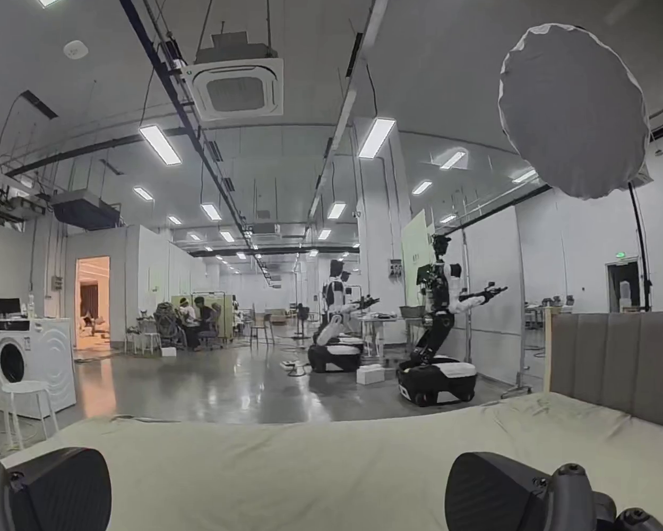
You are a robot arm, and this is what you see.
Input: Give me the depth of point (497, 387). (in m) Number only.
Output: 2.72
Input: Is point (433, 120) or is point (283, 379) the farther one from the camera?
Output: point (433, 120)
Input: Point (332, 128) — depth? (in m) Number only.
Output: 7.02
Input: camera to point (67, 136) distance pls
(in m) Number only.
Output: 4.75
